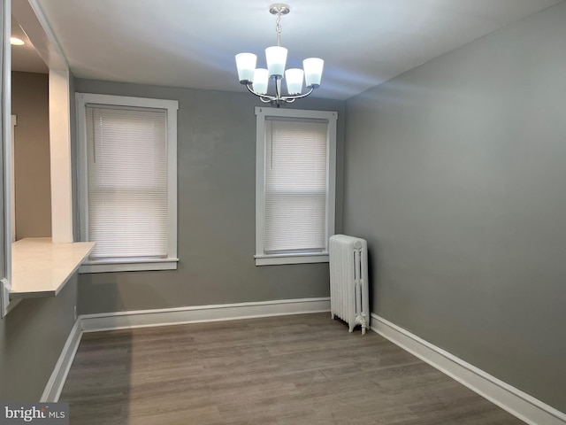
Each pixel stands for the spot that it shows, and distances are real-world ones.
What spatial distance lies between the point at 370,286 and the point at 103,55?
3.25 metres

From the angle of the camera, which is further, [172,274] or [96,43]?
[172,274]

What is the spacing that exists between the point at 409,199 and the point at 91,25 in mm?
2781

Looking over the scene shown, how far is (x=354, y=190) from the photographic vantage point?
446 cm

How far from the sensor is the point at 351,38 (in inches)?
109

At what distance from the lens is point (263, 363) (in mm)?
3240

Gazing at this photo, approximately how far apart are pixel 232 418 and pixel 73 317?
1.94m

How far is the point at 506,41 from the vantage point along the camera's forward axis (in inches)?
101

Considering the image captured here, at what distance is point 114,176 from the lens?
156 inches

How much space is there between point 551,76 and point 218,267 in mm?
3325

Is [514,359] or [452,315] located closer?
[514,359]

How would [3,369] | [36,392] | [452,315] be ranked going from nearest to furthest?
1. [3,369]
2. [36,392]
3. [452,315]

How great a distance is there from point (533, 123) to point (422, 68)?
1.18 m

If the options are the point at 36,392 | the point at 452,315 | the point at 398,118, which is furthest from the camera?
the point at 398,118

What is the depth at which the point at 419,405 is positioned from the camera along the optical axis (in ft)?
8.60

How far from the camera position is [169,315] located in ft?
13.6

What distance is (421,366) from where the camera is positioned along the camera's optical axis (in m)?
3.21

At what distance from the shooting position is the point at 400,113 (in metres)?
3.62

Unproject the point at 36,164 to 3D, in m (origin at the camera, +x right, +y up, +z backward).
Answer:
(-2.40, 0.47, -3.86)

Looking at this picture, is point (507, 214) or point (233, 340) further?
point (233, 340)

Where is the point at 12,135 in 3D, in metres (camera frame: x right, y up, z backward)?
(-2.59, 0.74, -3.79)

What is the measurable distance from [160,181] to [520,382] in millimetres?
3494

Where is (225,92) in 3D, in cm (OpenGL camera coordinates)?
(-62, 128, -421)
